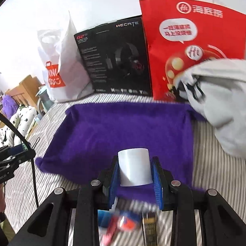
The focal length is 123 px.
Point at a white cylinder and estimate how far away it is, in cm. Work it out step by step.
Location: (134, 167)
Edge pixels: (119, 168), (150, 166)
Size in pixels = √((150 - 119)² + (168 - 166)²) = 31 px
Real size ≈ 2.8 cm
Distance from the camera = focal length × real size / size in pixels = 123 × 2.8 / 31 = 11.1 cm
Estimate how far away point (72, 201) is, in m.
0.063
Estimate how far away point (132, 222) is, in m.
0.154
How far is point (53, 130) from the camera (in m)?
0.353
